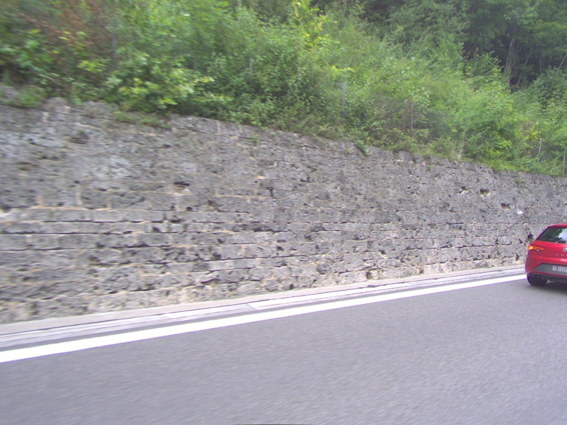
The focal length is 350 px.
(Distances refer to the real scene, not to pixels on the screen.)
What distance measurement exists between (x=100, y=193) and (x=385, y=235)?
607 centimetres

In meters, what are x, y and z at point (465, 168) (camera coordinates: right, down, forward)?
(5.62, -1.33, 10.97)

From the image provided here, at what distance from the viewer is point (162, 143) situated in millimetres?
5917

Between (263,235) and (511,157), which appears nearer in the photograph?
(263,235)

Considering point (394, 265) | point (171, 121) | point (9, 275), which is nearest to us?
point (9, 275)

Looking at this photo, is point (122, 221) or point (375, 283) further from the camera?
point (375, 283)

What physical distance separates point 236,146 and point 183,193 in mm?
1431

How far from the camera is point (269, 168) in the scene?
22.9 feet

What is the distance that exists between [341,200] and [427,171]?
3.50 m

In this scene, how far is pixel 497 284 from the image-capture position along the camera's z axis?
7.07m

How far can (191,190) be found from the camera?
5.95m

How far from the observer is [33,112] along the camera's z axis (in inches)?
196

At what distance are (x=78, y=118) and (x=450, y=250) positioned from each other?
29.8 feet

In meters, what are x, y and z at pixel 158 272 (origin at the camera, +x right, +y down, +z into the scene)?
(-1.94, 0.88, 5.33)

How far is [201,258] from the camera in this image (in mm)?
5804

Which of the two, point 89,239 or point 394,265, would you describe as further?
point 394,265

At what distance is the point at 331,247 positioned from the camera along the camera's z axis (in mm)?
7322

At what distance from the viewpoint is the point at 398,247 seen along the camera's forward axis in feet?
27.7

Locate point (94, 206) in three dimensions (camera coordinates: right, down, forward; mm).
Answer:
(-2803, -90, 5107)

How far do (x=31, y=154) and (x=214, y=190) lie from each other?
274 cm

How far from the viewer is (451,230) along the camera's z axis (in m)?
9.76

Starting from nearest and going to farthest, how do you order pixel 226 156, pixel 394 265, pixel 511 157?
1. pixel 226 156
2. pixel 394 265
3. pixel 511 157

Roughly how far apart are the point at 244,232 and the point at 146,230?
66.3 inches
